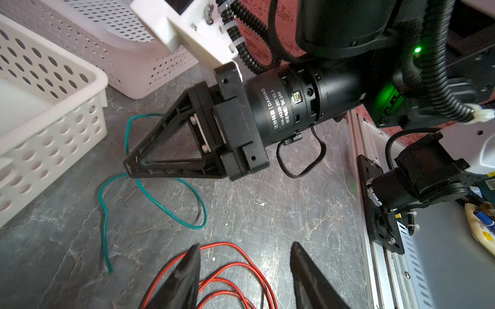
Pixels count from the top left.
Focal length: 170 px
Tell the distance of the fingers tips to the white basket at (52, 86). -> 25.8 centimetres
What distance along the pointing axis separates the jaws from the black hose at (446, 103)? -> 4.0 centimetres
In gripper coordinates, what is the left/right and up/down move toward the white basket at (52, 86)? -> Left 20.9 centimetres; up 6.4 centimetres
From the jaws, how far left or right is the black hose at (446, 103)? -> Right 11.6 centimetres
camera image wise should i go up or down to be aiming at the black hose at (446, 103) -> Up
